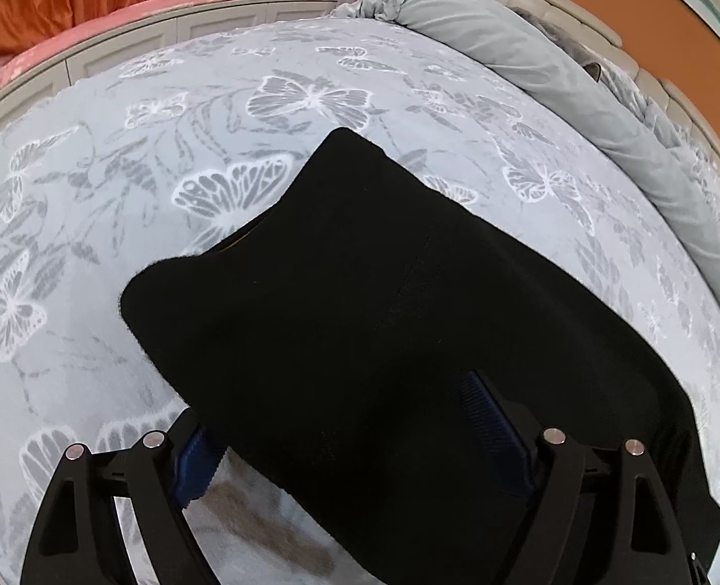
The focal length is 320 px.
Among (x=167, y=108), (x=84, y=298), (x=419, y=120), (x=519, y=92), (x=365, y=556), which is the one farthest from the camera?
(x=519, y=92)

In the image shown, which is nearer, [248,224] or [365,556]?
[365,556]

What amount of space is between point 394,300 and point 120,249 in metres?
0.154

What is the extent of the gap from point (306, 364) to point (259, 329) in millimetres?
23

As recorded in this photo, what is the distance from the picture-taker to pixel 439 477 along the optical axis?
11.3 centimetres

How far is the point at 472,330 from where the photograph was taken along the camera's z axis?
141 millimetres

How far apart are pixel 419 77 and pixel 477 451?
473mm

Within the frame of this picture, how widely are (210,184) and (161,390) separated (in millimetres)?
131

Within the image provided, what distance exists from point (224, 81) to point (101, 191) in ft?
0.625

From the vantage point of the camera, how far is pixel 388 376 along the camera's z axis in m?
0.126

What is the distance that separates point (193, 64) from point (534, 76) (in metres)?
0.745

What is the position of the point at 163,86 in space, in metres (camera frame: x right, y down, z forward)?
(-0.213, -0.225, 0.237)

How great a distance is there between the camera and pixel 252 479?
4.20 inches

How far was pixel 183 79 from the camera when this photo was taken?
249 millimetres

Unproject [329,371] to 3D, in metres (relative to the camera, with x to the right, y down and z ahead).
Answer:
(-0.012, 0.031, 0.120)

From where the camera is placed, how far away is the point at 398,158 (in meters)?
0.241

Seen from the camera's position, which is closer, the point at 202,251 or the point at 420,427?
the point at 420,427

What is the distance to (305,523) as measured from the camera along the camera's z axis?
102 millimetres

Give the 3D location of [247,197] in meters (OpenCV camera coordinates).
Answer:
(-0.070, -0.059, 0.180)

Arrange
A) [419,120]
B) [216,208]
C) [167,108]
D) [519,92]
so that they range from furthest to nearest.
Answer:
[519,92], [419,120], [167,108], [216,208]

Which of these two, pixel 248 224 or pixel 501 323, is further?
pixel 248 224

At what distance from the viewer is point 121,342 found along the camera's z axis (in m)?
0.118

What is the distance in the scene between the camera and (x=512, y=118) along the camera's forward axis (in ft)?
1.322
